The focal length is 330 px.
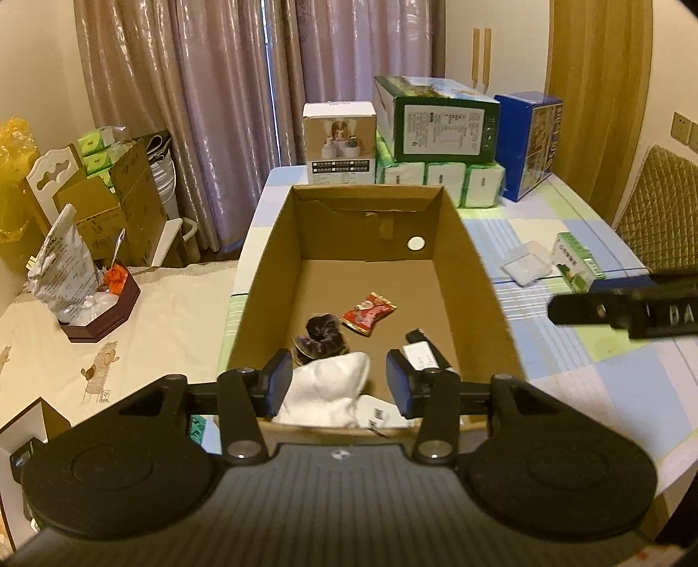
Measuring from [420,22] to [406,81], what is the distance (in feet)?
3.183

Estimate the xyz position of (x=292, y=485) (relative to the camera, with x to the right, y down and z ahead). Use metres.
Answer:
(-0.009, 0.038, 0.050)

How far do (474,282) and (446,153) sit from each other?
1.124 feet

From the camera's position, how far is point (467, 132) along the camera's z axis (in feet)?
1.731

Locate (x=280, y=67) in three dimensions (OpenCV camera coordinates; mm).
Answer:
(-273, -949, 1247)

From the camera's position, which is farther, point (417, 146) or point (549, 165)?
point (549, 165)

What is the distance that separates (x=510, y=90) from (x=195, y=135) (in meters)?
1.428

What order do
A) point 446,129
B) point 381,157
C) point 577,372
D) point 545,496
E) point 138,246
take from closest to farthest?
1. point 545,496
2. point 577,372
3. point 446,129
4. point 381,157
5. point 138,246

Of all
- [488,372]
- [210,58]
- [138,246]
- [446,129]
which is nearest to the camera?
[488,372]

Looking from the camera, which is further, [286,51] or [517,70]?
[286,51]

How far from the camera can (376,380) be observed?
350mm

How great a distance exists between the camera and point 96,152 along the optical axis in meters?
0.974

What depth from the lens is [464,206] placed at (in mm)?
626

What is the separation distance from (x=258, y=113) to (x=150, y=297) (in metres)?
1.056

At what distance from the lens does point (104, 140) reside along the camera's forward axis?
0.963 m

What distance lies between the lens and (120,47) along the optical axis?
1058 millimetres

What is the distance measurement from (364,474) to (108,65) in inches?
78.88

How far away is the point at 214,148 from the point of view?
1.499 meters

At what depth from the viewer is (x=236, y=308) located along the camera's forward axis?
0.446 m

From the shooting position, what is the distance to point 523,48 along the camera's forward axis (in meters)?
0.683

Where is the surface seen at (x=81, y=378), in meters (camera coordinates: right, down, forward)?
(-0.702, 0.277, 0.641)

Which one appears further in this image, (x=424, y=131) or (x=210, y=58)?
(x=210, y=58)

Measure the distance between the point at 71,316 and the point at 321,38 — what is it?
58.32 inches
